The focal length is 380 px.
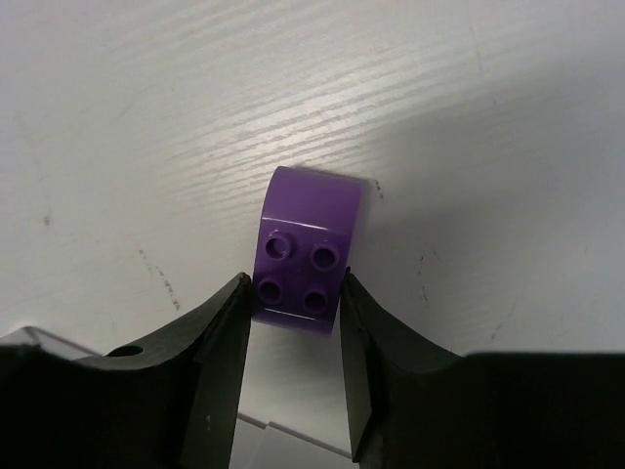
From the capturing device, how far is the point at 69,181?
172mm

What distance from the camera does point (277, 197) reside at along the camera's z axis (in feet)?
0.43

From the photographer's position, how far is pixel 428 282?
15.4cm

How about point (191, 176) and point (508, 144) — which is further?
point (191, 176)

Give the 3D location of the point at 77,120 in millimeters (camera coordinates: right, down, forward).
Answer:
(-102, -52, 164)

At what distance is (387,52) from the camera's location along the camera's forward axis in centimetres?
13.6

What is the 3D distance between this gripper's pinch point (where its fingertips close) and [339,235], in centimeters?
3.2

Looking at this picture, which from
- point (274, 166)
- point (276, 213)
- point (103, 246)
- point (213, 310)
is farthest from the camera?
point (103, 246)

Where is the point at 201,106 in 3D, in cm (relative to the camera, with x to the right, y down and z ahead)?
(-4.5, -5.4, 15.3)

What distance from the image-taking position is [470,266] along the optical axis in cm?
14.9

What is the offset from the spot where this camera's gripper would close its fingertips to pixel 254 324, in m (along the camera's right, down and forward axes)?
(-0.020, 0.022, 0.023)

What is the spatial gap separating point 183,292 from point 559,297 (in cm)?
15.7

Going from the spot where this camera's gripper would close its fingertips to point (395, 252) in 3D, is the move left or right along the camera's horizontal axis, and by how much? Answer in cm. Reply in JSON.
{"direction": "right", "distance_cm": 3.9}

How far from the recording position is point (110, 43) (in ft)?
0.50

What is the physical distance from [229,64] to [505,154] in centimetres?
10.9

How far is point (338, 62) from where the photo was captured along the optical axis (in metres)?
0.14

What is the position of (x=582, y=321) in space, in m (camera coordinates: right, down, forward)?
(0.104, 0.032, 0.147)

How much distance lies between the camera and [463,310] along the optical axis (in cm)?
15.4

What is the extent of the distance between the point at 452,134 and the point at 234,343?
0.10m

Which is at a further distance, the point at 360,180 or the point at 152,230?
the point at 152,230

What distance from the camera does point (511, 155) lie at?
13.7 centimetres

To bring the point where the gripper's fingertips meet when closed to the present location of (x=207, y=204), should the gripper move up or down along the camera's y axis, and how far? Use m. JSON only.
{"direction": "up", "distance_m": 0.032}

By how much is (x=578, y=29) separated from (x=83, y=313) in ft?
0.78

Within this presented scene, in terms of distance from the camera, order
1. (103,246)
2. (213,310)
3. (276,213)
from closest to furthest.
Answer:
1. (213,310)
2. (276,213)
3. (103,246)

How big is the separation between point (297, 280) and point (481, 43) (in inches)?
4.08

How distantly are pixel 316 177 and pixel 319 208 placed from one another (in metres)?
0.01
